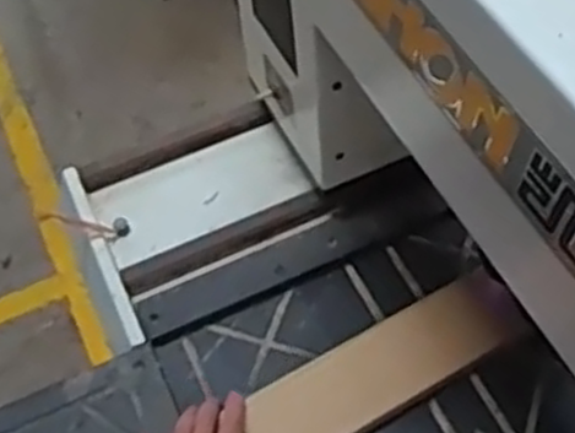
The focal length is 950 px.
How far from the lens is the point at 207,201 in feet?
3.48

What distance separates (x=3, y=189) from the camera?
2072 millimetres

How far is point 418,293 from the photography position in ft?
3.10

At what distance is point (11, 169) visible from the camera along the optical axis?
2.09 metres

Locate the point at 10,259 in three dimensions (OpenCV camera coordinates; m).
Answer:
(-0.562, 0.085, 1.985)

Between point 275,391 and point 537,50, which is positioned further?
point 275,391

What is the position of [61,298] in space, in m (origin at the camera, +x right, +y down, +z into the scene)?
(-0.443, 0.160, 1.921)

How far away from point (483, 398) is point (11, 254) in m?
1.34

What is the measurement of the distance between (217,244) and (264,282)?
0.243 ft

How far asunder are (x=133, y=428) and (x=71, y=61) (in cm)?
151.9

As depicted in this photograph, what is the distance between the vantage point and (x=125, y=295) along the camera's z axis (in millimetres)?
985

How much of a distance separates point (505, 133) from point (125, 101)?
1731 mm

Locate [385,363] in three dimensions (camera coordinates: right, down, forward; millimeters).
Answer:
(92, 137, 898)

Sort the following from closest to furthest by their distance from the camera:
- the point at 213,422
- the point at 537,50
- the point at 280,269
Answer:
the point at 537,50
the point at 213,422
the point at 280,269

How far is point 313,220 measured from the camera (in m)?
1.01

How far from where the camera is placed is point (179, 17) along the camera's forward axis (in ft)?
7.38

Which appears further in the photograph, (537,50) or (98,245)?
(98,245)

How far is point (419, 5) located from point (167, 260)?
49.1 cm

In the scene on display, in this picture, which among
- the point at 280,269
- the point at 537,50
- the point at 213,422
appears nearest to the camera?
the point at 537,50

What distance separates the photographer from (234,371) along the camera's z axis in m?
0.92

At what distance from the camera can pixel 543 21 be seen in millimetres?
492

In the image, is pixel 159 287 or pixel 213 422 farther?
pixel 159 287

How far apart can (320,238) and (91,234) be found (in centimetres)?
24.5
